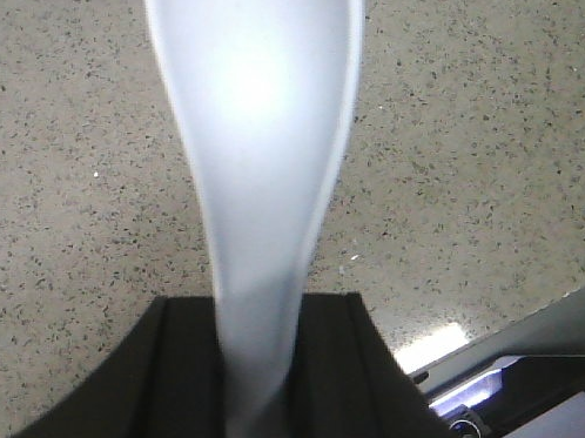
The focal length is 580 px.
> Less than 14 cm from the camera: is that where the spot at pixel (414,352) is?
no
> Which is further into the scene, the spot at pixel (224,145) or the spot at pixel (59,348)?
the spot at pixel (59,348)
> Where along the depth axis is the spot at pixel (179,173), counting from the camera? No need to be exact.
approximately 31 cm
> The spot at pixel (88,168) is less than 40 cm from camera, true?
yes
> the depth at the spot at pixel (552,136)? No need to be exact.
approximately 32 cm
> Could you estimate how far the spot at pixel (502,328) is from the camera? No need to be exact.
approximately 30 cm
